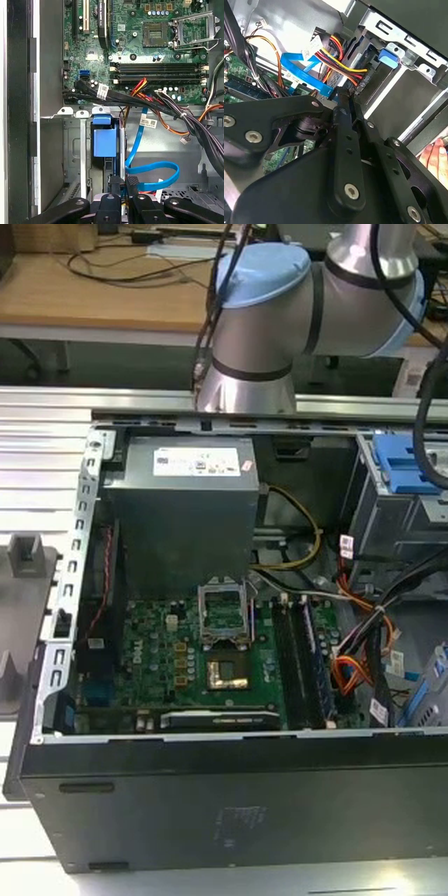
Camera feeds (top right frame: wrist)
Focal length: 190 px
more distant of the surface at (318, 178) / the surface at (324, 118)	The surface at (324, 118)
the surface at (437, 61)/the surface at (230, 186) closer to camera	The surface at (230, 186)
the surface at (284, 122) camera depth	0.090 metres
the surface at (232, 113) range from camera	0.073 metres
